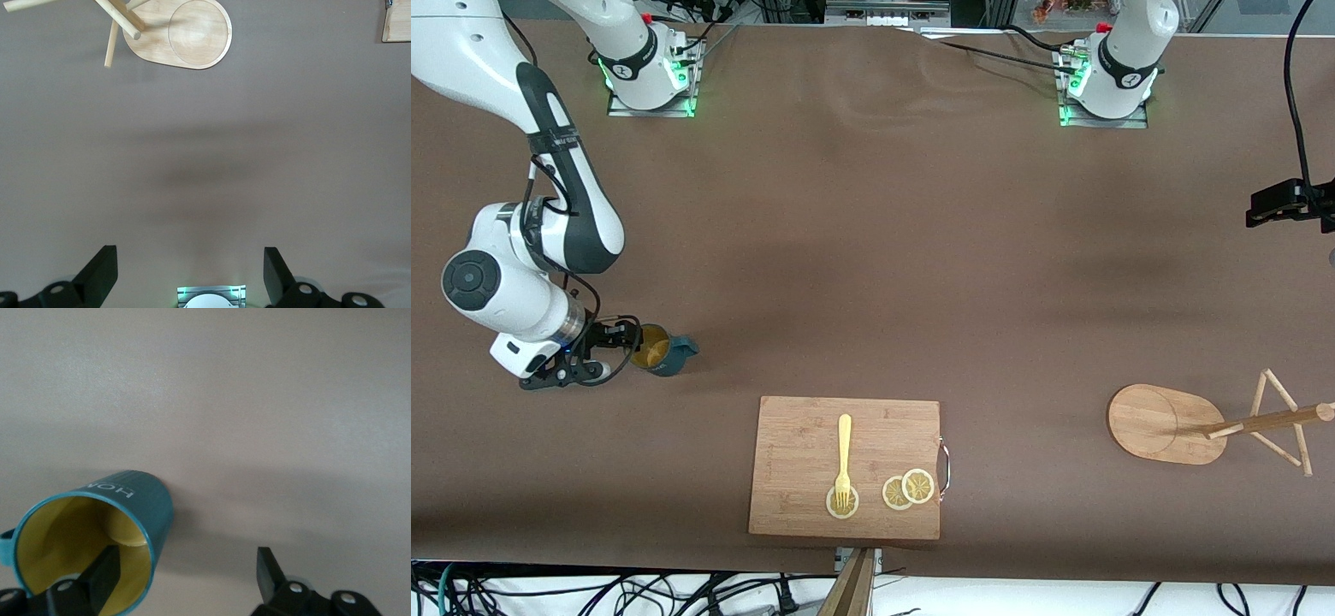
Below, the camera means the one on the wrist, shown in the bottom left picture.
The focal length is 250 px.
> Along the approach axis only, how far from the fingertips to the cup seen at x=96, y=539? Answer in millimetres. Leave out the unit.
57
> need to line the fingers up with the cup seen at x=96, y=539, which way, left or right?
left
